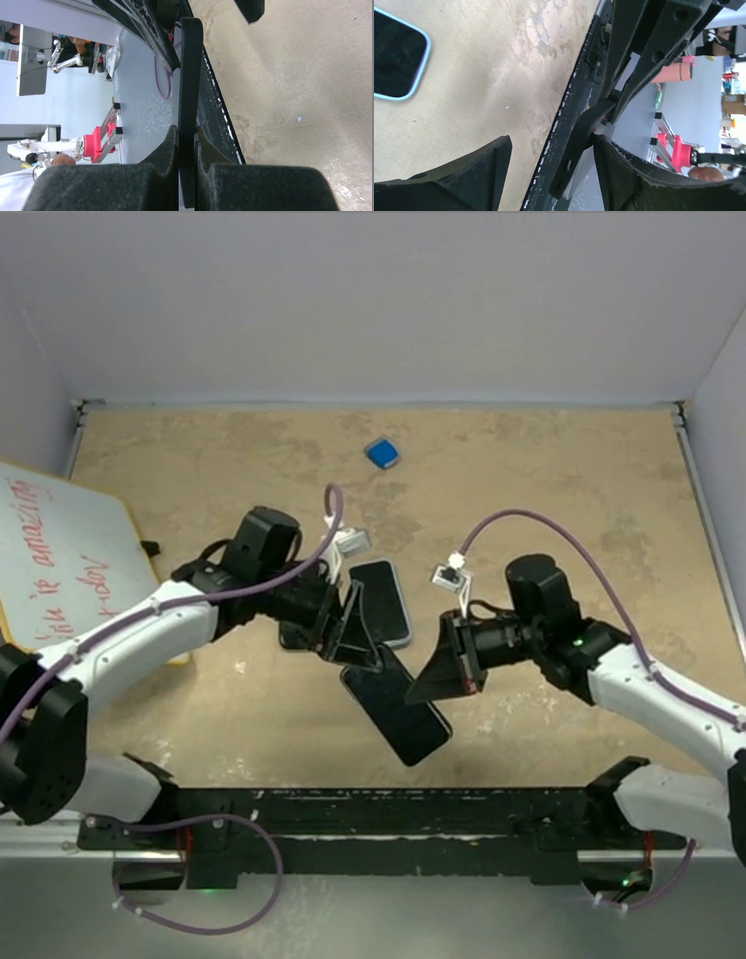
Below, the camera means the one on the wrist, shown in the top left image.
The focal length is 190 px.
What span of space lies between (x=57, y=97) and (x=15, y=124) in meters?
0.519

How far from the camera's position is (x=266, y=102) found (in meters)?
0.256

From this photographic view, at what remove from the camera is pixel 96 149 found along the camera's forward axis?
0.864 metres

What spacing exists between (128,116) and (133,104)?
7.6 centimetres

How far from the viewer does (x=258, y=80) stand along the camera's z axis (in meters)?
0.267

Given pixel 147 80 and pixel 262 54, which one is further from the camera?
pixel 147 80

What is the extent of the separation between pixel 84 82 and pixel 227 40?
9.139 feet

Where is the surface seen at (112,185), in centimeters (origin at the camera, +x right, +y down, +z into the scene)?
(-1.3, 1.3, 3.2)

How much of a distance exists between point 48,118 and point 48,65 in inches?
59.64

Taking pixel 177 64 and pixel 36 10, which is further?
pixel 36 10

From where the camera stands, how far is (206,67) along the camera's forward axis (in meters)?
0.359

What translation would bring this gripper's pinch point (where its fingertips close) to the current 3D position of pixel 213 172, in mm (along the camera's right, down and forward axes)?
(6, -4, -116)

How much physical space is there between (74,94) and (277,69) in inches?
110.65

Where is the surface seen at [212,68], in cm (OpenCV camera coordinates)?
(4.2, -7.3, 34.9)

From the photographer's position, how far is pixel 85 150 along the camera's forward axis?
0.863m

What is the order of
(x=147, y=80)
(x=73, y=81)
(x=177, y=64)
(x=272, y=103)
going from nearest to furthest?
(x=177, y=64) < (x=272, y=103) < (x=147, y=80) < (x=73, y=81)

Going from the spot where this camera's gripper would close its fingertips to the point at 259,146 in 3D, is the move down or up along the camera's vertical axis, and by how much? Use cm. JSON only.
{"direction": "down", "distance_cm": 3.6}

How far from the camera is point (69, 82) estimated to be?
8.337 feet

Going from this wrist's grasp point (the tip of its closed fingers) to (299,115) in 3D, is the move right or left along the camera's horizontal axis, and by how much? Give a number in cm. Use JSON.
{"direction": "right", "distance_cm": 13.0}

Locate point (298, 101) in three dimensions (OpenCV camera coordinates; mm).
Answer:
(128, -9, 222)

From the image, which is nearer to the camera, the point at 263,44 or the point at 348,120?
the point at 348,120

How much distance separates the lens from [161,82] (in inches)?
19.52

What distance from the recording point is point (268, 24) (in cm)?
25.8

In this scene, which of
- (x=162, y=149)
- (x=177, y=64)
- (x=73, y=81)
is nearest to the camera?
(x=162, y=149)

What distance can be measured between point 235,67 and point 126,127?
524mm

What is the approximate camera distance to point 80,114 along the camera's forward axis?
247.9 centimetres

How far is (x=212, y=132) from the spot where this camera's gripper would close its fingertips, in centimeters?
19.2
